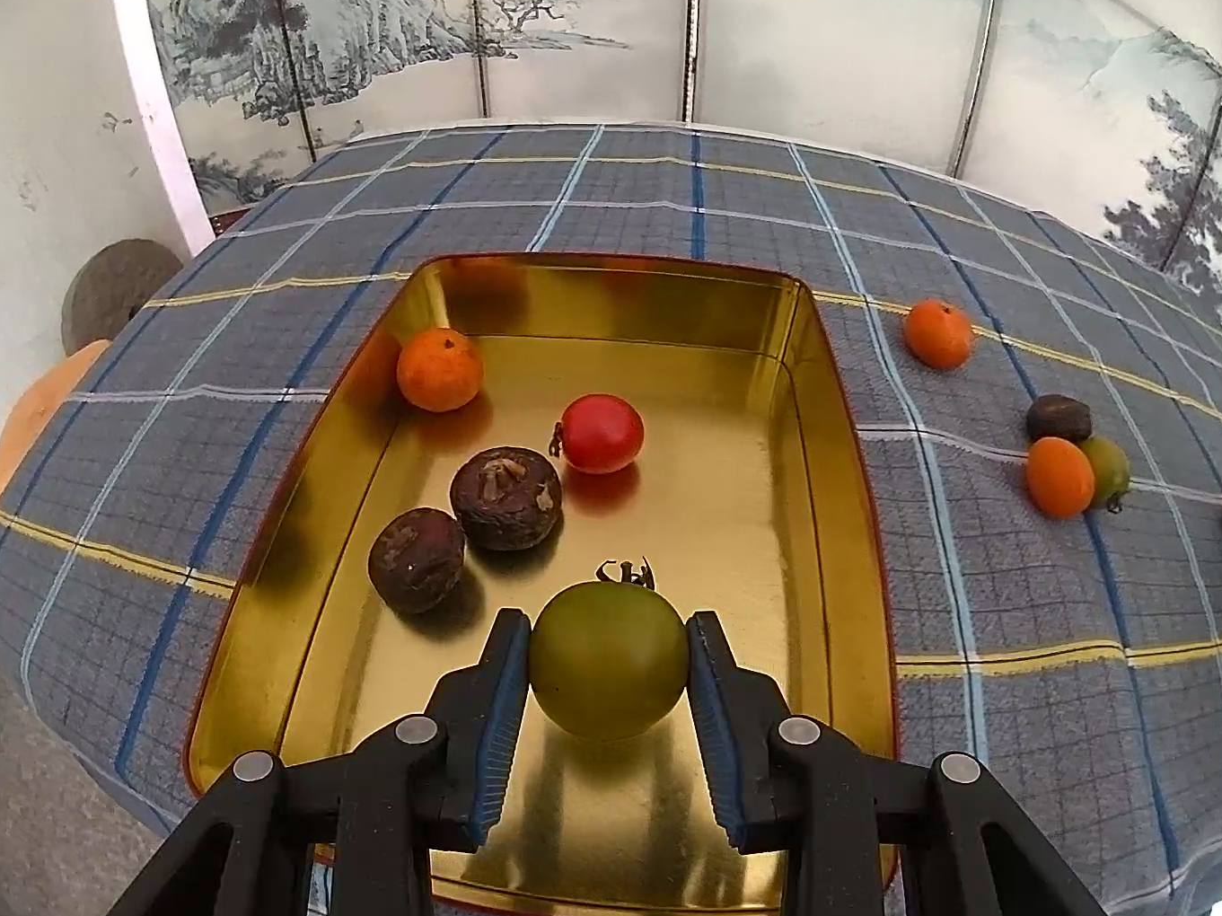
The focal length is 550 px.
Can I get the width of the smooth round green tomato? Answer in a sentence. -> The width across the smooth round green tomato works out to 34 millimeters.
Give me the range from the camera to the gold metal tin. Answer in a sentence. -> From the lens, the gold metal tin is about 190 millimeters away.
how far away is the smooth round green tomato from the camera in this shot
Answer in a sentence. -> The smooth round green tomato has a depth from the camera of 101 millimeters.
how far is the gold metal tin at (825, 375) from the smooth round green tomato at (609, 659) in real life
Answer in a sentence. -> The 3D distance between the smooth round green tomato and the gold metal tin comes to 141 millimeters.
